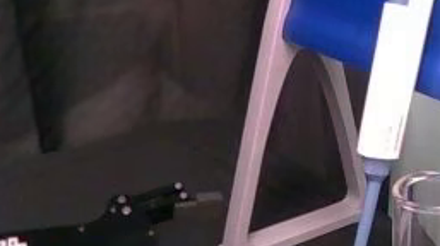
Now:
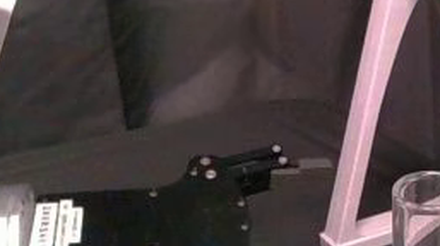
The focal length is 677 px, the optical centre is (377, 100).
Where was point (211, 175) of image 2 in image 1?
[126, 211]
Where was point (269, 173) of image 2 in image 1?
[172, 206]
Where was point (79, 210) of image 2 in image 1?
[24, 245]
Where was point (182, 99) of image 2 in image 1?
[92, 122]
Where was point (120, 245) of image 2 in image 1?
out of view
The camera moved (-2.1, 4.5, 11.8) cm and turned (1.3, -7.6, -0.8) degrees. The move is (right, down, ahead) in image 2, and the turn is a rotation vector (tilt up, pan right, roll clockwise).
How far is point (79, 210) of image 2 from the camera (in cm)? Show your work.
Same point in image 1: (24, 245)
Lens distortion: small
Corrected for the turn = (24, 245) rotated by (-1.3, 7.6, 0.8) degrees = (128, 248)
Shift in x = 128 - 79 = 49 px
Pixels from centre = 128 - 377 = -249 px
Depth = (focal length × move right - pixels from centre × move ahead) / shift = (677 × (-2.1) - (-249) × 11.8) / 49 = (-1421.7 - (-2938.2)) / 49 = 1516.5 / 49 = 30.9 cm
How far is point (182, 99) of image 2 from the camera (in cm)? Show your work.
Same point in image 1: (92, 122)
Lens distortion: small
Corrected for the turn = (92, 122) rotated by (-1.3, 7.6, 0.8) degrees = (192, 133)
Shift in y = 133 - 99 = 34 px
Pixels from centre = 133 - 100 = 33 px
Depth = (focal length × move down - pixels from centre × move ahead) / shift = (677 × 4.5 - 33 × 11.8) / 34 = (3046.5 - 389.4) / 34 = 2657.1 / 34 = 78.1 cm
